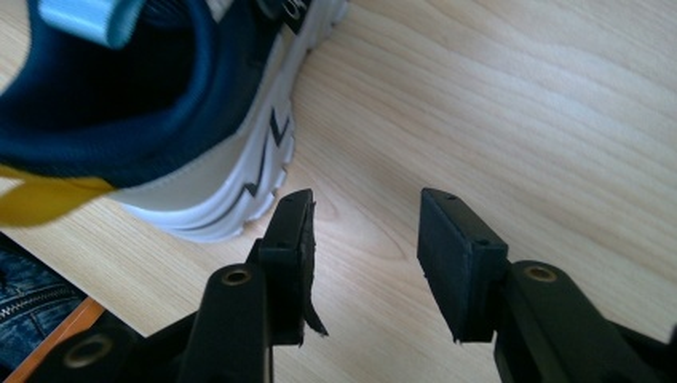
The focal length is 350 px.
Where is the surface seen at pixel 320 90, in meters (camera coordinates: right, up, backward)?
(-0.009, 0.051, -0.176)

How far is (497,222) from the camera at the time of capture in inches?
6.45

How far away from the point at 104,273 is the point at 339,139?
0.156 m

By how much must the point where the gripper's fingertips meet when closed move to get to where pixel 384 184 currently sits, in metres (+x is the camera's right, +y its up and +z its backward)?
(0.014, 0.010, -0.059)

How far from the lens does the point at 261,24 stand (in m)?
0.115

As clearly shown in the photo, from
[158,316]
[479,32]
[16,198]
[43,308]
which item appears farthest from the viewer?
[43,308]

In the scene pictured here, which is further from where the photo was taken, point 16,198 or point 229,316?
point 16,198

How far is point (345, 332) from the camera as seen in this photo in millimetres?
177

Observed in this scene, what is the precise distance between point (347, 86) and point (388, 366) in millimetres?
142

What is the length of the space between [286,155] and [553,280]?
130 mm

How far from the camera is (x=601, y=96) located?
15.6 cm

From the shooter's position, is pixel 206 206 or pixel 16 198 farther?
pixel 206 206

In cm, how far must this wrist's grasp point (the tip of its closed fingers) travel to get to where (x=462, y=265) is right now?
4.3

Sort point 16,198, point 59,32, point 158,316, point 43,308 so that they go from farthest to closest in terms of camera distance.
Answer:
point 43,308, point 158,316, point 59,32, point 16,198

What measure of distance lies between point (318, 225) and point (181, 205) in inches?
2.65

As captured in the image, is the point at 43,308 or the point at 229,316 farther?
the point at 43,308

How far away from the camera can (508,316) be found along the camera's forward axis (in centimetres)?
6.9

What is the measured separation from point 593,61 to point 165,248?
233mm

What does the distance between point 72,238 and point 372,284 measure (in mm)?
176

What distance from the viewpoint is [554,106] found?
0.520 ft

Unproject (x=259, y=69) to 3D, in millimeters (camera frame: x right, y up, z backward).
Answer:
(-27, 42, -121)

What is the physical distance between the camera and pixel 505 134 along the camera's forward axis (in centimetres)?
16.2

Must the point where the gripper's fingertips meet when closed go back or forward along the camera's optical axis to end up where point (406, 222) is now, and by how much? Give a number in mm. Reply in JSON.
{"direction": "forward", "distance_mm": 58}

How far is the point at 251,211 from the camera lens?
0.164m

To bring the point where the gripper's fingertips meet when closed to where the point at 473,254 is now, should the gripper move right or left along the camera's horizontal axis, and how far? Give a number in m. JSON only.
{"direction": "right", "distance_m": 0.019}

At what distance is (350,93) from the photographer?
0.568ft

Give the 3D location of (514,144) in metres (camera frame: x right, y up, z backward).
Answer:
(0.083, 0.022, -0.162)
